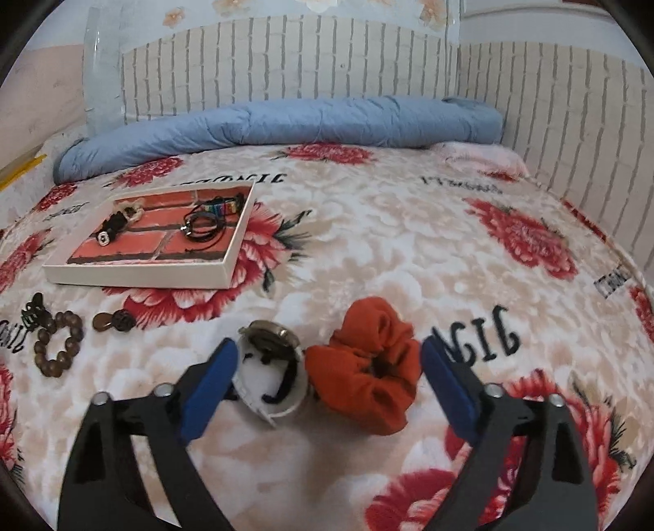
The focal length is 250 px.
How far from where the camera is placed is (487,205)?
0.467 m

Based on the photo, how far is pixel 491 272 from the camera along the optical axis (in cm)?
28.0

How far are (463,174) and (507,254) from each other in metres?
0.435

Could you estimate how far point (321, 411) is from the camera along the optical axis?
0.507 ft

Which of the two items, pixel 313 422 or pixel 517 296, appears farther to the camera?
pixel 517 296

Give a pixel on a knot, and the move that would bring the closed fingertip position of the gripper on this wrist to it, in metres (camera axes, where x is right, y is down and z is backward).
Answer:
[114,321], offset (-0.210, 0.016, -0.048)

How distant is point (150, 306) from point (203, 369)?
0.644 ft

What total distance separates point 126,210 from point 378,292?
1.463ft

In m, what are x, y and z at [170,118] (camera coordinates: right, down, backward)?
(-0.630, -0.598, -0.731)

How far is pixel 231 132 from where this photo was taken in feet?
2.322

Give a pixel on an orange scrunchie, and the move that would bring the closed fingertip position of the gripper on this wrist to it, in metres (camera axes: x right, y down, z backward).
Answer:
(367, 367), offset (0.024, 0.026, -0.019)

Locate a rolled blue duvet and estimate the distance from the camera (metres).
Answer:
(277, 122), 0.721 metres

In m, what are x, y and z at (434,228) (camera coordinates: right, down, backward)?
(0.162, -0.059, -0.355)

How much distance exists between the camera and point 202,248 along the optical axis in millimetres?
292

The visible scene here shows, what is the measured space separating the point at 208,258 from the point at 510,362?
342 mm

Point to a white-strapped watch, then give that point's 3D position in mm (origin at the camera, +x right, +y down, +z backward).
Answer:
(272, 377), at (-42, 83, -176)

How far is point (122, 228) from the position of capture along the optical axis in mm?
304

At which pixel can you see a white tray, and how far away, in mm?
(135, 273), 215 mm

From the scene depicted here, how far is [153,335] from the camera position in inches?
7.48

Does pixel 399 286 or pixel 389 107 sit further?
pixel 389 107

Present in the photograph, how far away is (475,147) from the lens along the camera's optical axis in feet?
2.383
